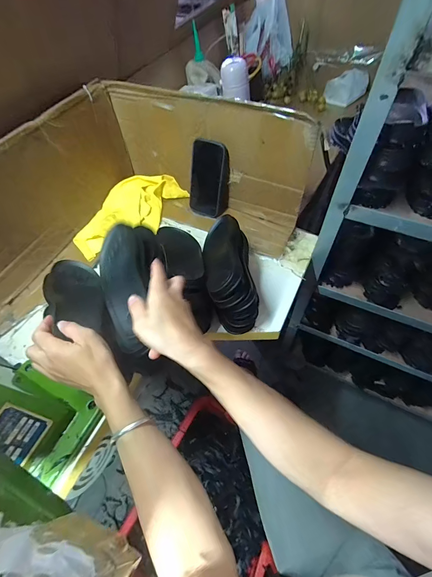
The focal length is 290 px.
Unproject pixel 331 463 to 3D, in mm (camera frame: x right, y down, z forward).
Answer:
(128, 193, 315)

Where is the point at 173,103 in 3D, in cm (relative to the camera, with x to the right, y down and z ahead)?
(-9.0, -39.2, 60.5)

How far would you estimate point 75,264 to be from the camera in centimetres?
50.7

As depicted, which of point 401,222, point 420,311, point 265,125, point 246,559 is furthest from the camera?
point 246,559

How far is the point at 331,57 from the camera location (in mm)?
1133

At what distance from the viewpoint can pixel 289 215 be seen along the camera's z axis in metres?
0.653

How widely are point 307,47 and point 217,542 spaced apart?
5.153 feet

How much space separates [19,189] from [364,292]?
777mm

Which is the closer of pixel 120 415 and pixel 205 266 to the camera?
pixel 120 415

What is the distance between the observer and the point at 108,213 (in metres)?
0.728

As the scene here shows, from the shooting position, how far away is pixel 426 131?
43.7cm

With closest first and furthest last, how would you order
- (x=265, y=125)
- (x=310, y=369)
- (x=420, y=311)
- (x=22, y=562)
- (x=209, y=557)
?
(x=22, y=562)
(x=209, y=557)
(x=265, y=125)
(x=420, y=311)
(x=310, y=369)

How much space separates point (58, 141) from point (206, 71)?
54.0cm

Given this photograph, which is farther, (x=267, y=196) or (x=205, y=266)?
(x=267, y=196)

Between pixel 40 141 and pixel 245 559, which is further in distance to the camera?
pixel 245 559

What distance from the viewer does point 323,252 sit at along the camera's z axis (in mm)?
605

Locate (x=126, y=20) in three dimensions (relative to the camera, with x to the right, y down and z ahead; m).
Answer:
(-0.212, -0.634, 0.674)

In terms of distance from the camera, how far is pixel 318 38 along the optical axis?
114.1 cm

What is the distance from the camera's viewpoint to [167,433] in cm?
118.1

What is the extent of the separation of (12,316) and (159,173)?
489mm

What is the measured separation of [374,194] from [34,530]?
569 millimetres

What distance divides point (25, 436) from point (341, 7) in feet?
5.009

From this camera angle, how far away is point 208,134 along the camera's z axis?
61.4 centimetres
